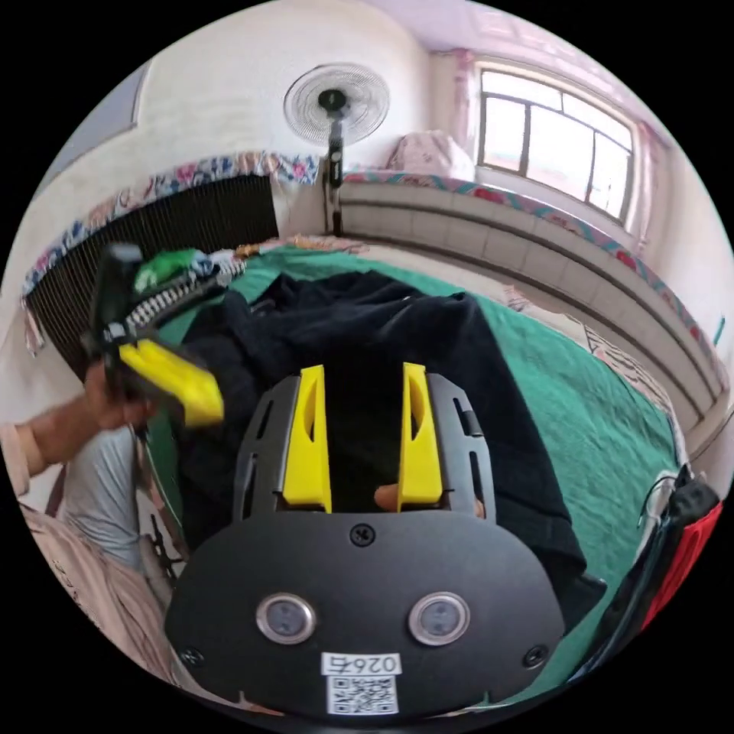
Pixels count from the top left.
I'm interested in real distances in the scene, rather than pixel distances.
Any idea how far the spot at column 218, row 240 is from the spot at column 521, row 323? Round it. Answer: 51 inches
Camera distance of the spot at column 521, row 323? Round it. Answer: 17 inches
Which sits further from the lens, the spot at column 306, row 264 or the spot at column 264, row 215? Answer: the spot at column 264, row 215
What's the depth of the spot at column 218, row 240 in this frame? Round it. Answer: 32 inches
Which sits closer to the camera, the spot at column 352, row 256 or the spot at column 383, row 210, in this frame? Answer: the spot at column 352, row 256
